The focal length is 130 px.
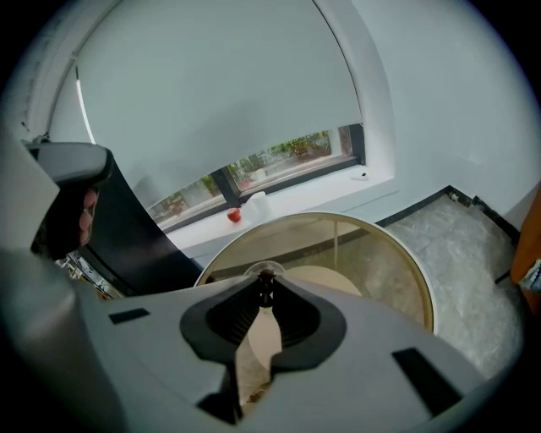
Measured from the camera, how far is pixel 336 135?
0.804 metres

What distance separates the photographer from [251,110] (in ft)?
1.613

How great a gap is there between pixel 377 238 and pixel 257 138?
625 millimetres

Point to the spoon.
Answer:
[265,294]

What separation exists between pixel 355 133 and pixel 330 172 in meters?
0.304

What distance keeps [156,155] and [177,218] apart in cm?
63.4

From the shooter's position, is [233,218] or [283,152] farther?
[283,152]

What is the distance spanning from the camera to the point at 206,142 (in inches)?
21.79

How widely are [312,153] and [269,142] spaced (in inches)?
18.60

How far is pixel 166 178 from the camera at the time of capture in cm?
63.1

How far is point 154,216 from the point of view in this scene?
1088 mm

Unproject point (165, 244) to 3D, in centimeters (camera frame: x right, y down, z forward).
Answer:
(-59.5, 17.0, 59.5)

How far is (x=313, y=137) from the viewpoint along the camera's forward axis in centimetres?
82.5

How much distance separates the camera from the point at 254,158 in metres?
0.874

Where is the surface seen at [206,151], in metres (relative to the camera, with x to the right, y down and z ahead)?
(-0.327, -0.324, 0.579)

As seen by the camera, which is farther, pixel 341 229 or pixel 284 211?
pixel 284 211

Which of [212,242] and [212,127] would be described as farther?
[212,242]

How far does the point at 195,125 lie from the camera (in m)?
0.501
